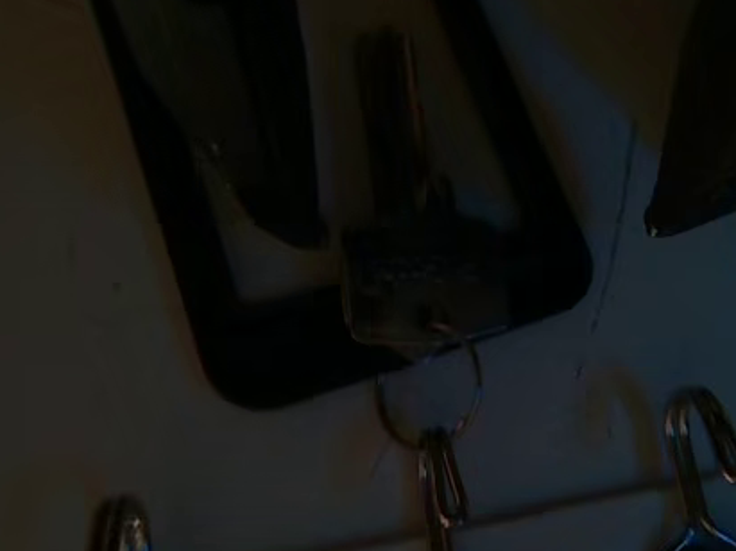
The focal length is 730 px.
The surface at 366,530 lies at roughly 10.7 cm from the camera.
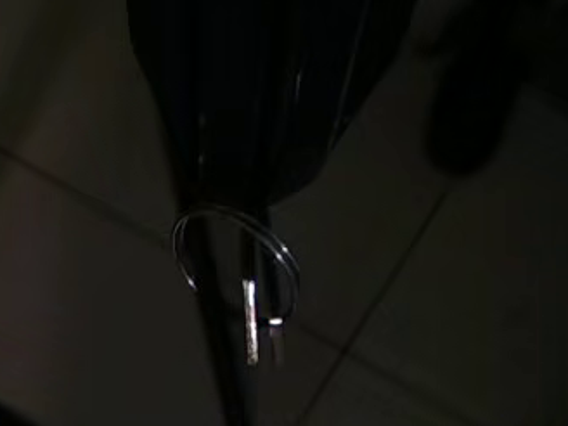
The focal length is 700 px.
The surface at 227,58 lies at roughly 7.8 cm from the camera.
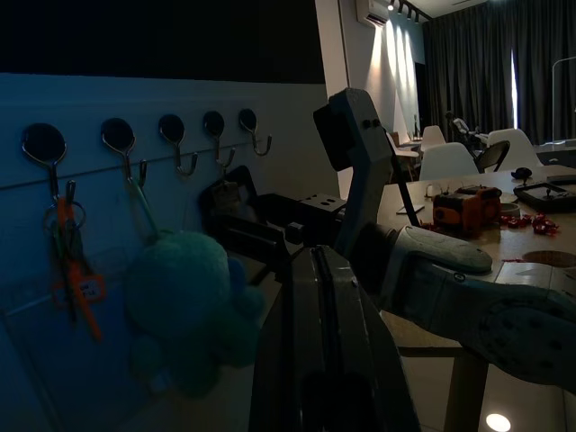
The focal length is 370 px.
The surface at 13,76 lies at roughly 18.2 cm from the camera.
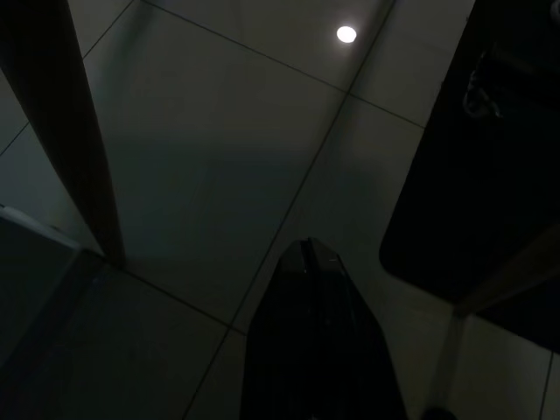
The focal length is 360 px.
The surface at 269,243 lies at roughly 76.1 cm from the camera.
